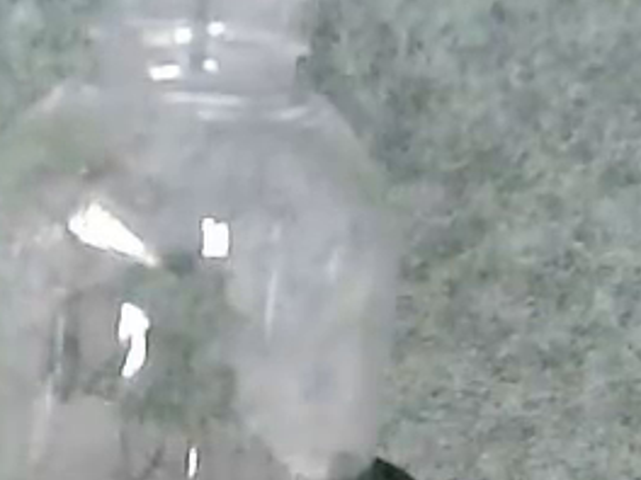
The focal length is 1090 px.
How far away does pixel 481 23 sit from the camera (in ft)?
0.427

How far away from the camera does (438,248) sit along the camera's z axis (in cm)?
13.6

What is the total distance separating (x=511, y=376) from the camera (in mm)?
142

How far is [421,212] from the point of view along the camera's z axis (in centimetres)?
13.4

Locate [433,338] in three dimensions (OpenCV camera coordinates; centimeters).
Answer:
(1.4, 1.2, 13.8)

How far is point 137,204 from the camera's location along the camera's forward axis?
0.116 metres

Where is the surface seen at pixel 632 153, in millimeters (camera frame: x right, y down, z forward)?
(37, -10, 138)

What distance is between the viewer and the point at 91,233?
11.6cm

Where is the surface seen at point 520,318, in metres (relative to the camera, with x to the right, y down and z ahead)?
(0.025, 0.010, 0.141)

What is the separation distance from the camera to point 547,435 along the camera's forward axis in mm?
145

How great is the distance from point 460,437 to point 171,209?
5.1cm

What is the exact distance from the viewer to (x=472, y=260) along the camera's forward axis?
137 millimetres

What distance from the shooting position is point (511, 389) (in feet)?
0.467
